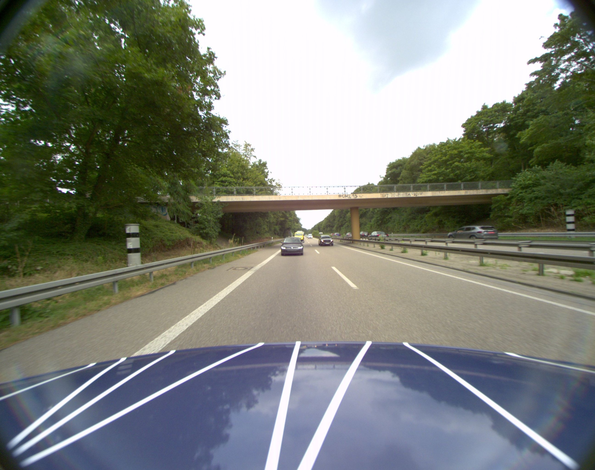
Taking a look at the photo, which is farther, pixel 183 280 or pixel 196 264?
pixel 196 264

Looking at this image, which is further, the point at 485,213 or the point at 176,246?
the point at 485,213

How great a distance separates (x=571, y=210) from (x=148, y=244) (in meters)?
31.1

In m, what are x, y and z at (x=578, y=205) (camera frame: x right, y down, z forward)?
(24.30, -2.76, 18.14)

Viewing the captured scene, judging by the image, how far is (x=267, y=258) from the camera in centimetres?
1498

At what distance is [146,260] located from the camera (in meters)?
11.6

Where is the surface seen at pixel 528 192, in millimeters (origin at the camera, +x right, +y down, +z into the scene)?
(24534, -4828, 22355)

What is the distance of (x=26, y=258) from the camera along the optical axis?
749 cm

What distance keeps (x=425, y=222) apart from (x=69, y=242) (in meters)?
47.6

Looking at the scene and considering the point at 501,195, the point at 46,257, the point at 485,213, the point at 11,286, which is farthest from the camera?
the point at 485,213

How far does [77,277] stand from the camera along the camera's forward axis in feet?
20.7

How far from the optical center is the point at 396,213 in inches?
2036

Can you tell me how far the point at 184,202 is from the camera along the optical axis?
1802cm

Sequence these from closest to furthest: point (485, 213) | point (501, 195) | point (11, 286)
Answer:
point (11, 286) < point (501, 195) < point (485, 213)

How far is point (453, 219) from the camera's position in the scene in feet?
110

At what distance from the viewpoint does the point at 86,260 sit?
8600 millimetres

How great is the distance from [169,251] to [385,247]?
16.5m

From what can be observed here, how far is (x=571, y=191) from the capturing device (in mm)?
18803

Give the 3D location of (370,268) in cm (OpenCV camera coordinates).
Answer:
(304, 132, 879)

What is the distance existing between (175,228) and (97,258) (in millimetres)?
7512

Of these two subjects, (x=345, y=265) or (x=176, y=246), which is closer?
(x=345, y=265)

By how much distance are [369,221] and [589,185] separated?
55964 mm

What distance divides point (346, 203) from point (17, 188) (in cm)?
2521
